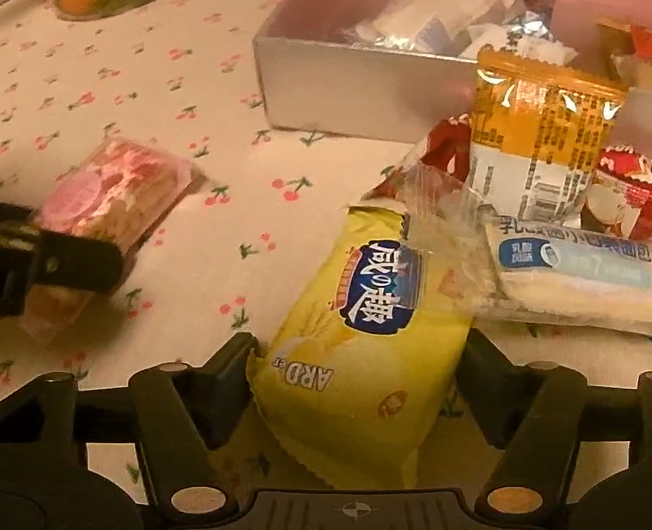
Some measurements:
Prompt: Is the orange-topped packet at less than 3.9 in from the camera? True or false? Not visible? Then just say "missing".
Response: False

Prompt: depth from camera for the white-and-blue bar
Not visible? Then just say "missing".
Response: 5.6 in

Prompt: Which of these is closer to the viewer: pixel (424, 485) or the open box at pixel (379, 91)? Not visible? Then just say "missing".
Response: Pixel (424, 485)

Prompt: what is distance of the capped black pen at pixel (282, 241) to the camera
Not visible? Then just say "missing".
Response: missing

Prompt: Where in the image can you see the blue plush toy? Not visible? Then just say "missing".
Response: missing

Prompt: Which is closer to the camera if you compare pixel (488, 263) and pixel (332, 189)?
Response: Pixel (488, 263)

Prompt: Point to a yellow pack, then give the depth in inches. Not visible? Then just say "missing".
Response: (364, 329), 5.3 in

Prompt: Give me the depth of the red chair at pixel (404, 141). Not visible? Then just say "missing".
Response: missing

